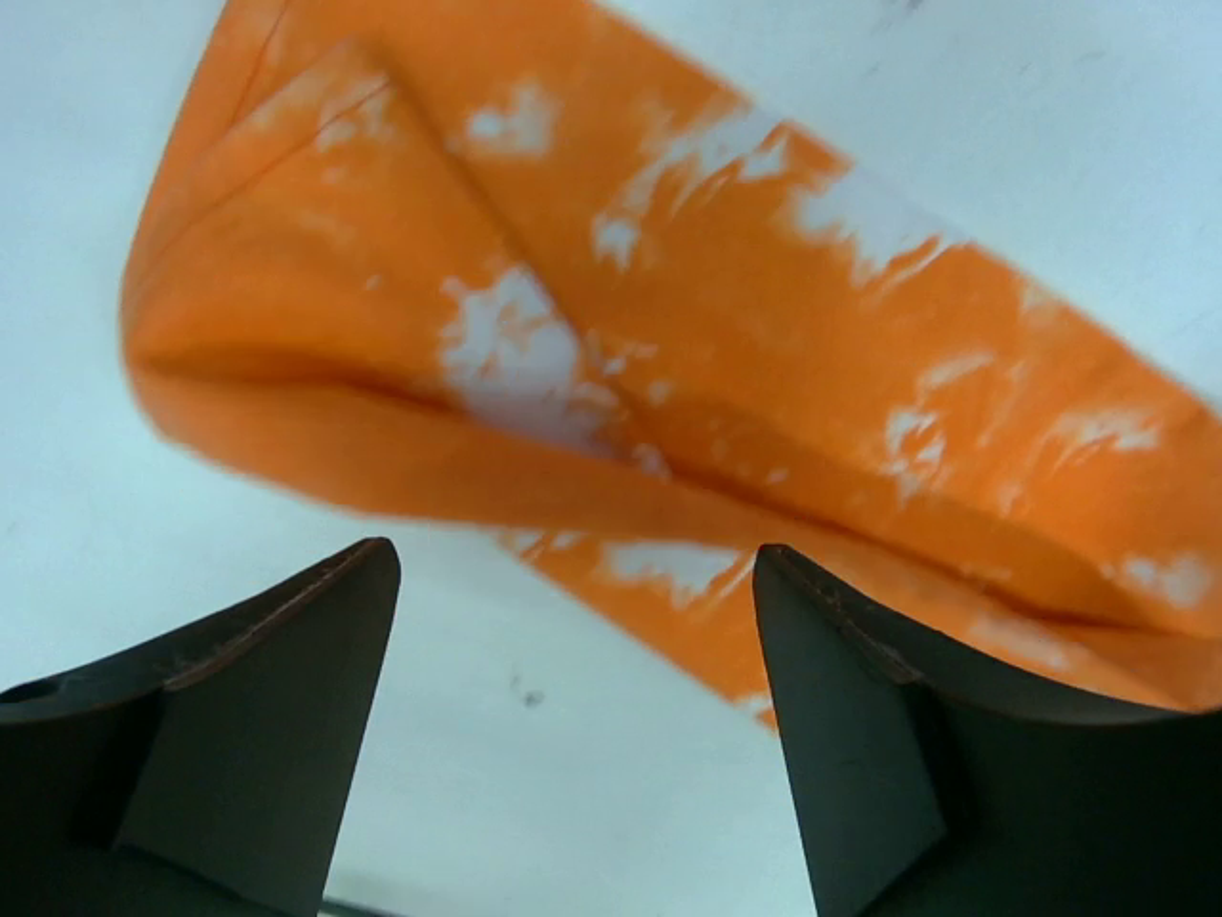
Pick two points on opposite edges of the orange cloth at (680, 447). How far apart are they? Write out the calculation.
True size ≈ 17.4 cm
Edge pixels: (603, 613), (822, 144)
Size in the image = √((822 − 603)² + (613 − 144)²) = 518 px
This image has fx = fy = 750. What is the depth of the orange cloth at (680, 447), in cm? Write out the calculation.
Depth = focal length × true size ÷ size in the image = 750 × 17.4 ÷ 518 = 25.2 cm
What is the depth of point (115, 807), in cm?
6.5
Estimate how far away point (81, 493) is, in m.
0.255
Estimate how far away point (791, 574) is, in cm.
12.3
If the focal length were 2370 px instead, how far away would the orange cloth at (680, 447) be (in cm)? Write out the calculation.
Depth = focal length × true size ÷ size in the image = 2370 × 17.4 ÷ 518 = 79.6 cm
